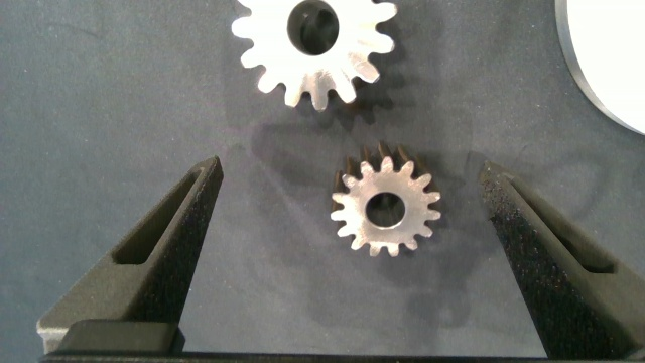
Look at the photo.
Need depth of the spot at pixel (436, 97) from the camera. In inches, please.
Measured from the camera, the spot at pixel (436, 97) is 5.2 in away.
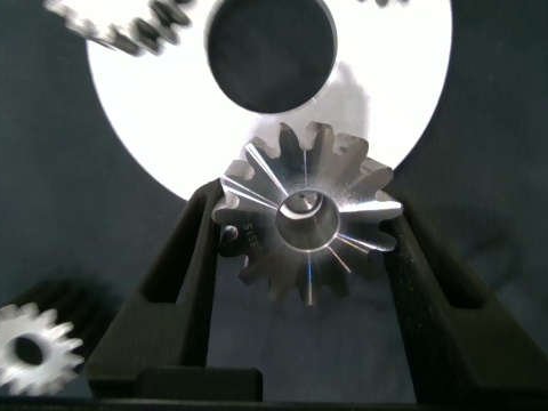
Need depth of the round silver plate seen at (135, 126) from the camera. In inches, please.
Measured from the camera, the round silver plate seen at (135, 126) is 5.8 in away.
